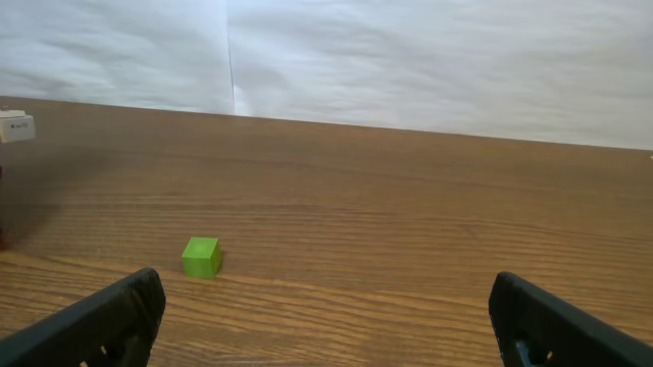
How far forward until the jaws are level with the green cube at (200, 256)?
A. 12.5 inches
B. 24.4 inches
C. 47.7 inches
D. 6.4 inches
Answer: D
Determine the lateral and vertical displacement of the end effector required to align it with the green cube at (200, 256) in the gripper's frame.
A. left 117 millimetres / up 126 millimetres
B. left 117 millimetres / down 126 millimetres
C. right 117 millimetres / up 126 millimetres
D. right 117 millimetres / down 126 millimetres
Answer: B
